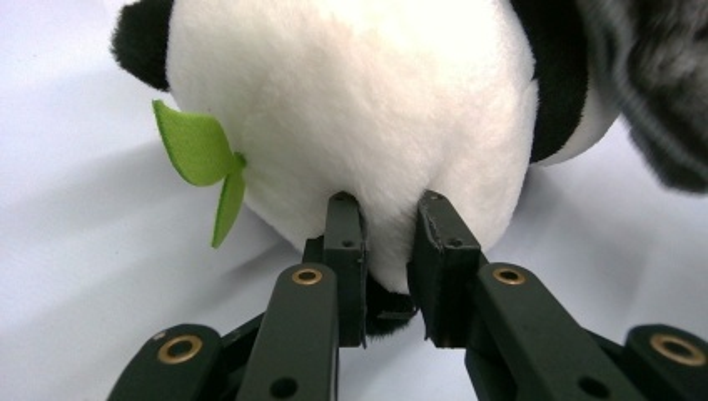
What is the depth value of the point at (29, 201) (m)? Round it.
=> Approx. 0.13 meters.
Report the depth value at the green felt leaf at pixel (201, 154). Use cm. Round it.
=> Approx. 9 centimeters.
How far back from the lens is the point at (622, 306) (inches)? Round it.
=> Approx. 8 inches.
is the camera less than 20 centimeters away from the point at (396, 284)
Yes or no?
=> Yes.
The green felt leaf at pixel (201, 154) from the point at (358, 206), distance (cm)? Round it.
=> Approx. 4 centimeters.
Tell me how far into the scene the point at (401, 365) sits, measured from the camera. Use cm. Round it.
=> Approx. 15 centimeters.
